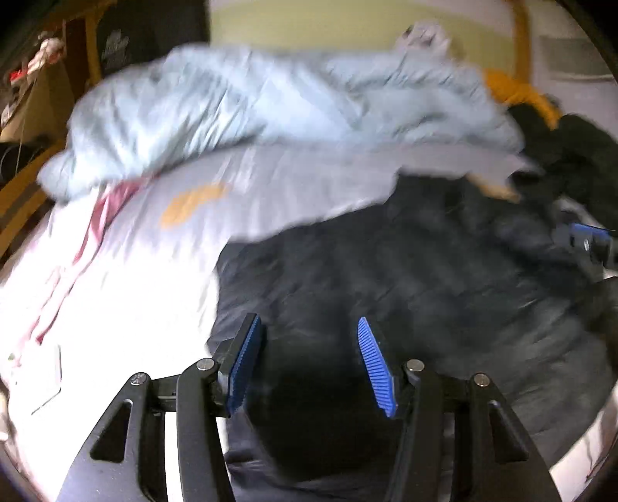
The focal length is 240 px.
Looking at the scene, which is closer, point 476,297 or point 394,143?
point 476,297

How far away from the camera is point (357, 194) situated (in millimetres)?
365

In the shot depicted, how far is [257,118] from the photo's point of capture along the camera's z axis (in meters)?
0.49

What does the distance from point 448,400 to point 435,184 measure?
12.33 inches

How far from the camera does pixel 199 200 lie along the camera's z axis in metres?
0.38

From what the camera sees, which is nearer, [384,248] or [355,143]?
[384,248]

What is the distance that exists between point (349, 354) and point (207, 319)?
0.476ft

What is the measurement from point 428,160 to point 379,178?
153 mm

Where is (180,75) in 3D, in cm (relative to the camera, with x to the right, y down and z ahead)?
(-32.4, -46.5, 40.8)

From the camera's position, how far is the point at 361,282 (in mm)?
192

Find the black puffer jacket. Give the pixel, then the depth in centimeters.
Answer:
(406, 294), 18.5 centimeters

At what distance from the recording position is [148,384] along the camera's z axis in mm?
61

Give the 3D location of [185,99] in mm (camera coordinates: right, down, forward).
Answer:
(-281, -365, 404)

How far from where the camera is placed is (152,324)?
0.689 ft

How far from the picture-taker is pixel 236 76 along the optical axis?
415 mm

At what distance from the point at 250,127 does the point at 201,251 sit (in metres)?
0.38

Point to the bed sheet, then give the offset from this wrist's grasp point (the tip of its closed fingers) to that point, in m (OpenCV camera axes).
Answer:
(116, 270), offset (-0.287, -0.015, 0.143)

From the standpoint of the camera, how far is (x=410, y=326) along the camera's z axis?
0.17m

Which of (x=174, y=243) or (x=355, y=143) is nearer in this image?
(x=174, y=243)
